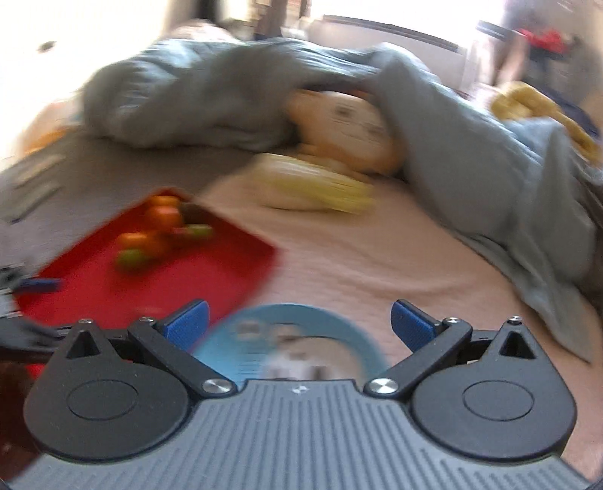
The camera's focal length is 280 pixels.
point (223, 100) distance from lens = 0.614 meters.
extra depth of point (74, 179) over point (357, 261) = 0.086 meters.
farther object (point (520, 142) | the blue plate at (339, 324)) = Point (520, 142).
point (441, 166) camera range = 0.486 meters.
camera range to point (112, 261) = 0.348 meters.
